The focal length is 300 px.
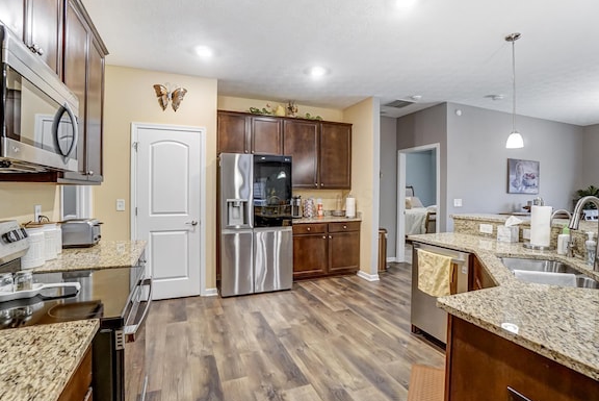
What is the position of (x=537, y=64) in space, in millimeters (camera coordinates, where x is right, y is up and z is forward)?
(2576, 1475, 3211)

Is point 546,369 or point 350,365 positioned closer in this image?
point 546,369

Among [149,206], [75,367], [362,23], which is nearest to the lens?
[75,367]

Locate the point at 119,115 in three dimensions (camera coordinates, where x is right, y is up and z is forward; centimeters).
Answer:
(-204, 97, 351)

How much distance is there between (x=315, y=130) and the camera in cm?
475

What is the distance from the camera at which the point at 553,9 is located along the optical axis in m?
2.25

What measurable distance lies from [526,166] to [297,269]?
14.7 feet

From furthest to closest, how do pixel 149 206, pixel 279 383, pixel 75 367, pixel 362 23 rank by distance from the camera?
pixel 149 206 → pixel 362 23 → pixel 279 383 → pixel 75 367

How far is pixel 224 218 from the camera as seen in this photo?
3726 mm

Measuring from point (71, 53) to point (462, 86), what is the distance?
415 centimetres

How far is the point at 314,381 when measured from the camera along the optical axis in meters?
2.10

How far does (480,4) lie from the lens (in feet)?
7.26

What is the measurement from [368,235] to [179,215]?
104 inches

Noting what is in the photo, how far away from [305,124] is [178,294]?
2.93m

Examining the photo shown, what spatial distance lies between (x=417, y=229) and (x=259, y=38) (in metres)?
5.31

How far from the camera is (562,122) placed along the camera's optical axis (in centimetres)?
582

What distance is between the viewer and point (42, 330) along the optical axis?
0.96m

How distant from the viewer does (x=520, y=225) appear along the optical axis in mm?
2417

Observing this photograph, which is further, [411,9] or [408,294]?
[408,294]

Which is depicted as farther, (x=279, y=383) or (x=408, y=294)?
(x=408, y=294)

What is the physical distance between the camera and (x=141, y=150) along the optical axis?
3.58 m

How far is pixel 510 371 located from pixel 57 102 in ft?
6.45

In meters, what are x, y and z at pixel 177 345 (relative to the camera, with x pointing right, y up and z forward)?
(-1.02, -1.22, 2.61)
